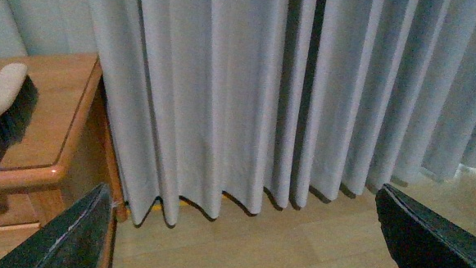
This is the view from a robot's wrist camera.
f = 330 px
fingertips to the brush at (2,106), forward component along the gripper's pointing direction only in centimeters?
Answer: 28.2 centimetres
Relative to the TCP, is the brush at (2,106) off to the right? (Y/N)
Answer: N
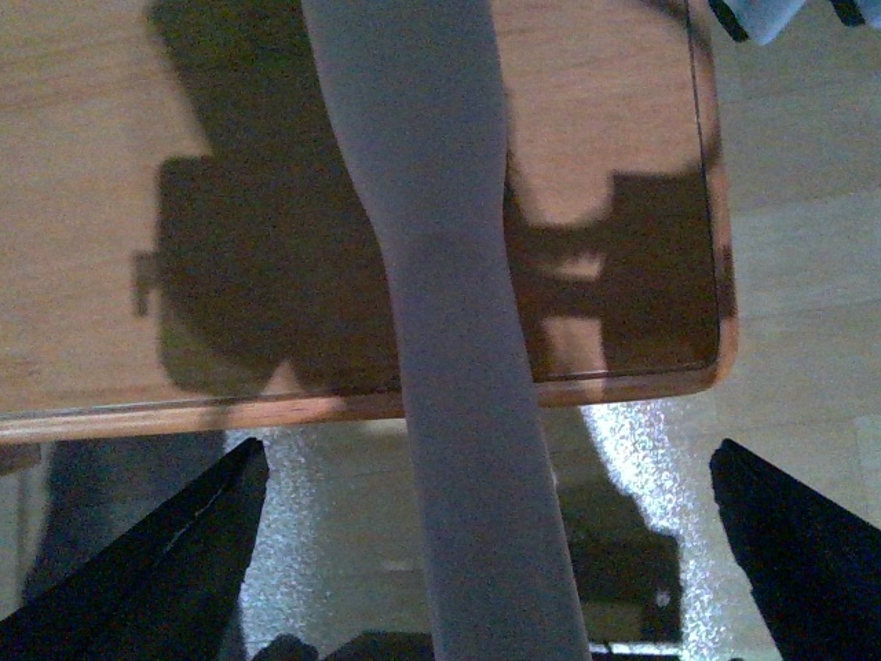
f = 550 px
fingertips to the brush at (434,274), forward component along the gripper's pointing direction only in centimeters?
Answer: 2.9 centimetres
